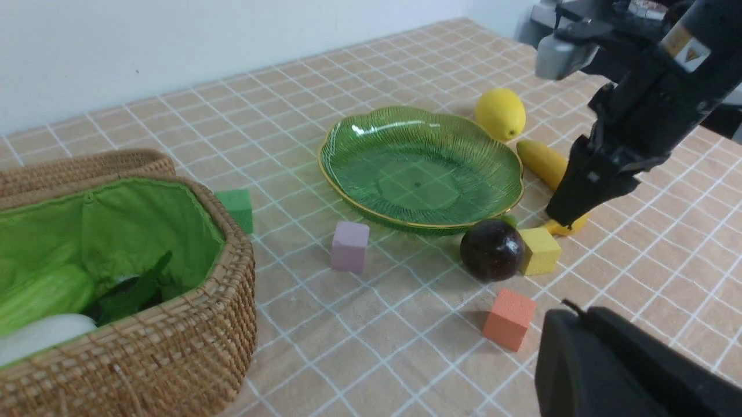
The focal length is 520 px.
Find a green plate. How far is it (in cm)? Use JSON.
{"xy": [417, 168], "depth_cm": 65.8}
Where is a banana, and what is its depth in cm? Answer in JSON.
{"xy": [542, 161], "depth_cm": 65.4}
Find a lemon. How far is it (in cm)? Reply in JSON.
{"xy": [500, 113], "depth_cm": 70.1}
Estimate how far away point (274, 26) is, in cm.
78.9
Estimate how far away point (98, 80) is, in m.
0.668
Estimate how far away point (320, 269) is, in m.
0.515
